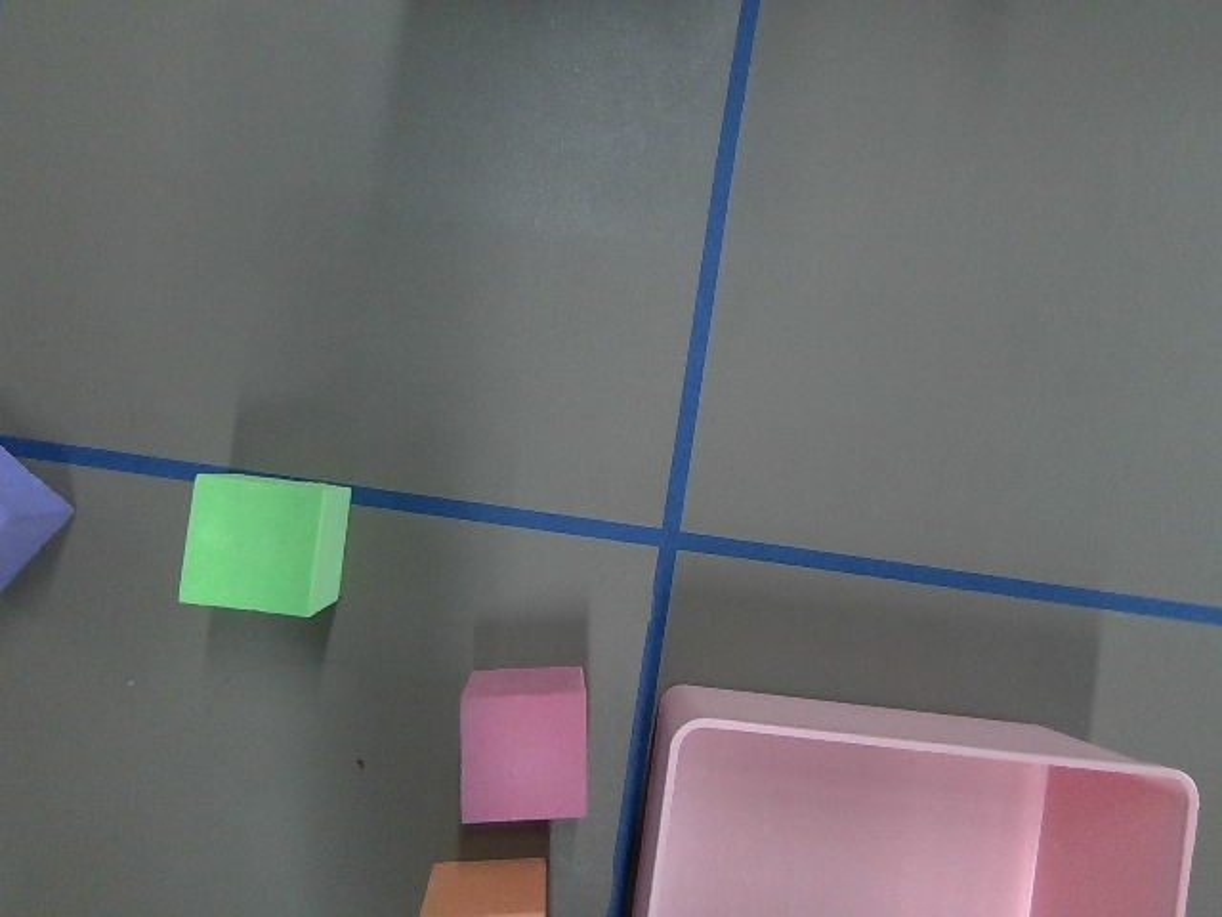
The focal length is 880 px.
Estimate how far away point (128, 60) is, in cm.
46.8
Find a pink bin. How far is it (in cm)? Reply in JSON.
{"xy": [795, 807], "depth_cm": 48.7}
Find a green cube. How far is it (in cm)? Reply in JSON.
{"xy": [264, 535], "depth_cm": 41.1}
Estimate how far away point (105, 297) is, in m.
0.47
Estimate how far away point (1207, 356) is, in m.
0.51
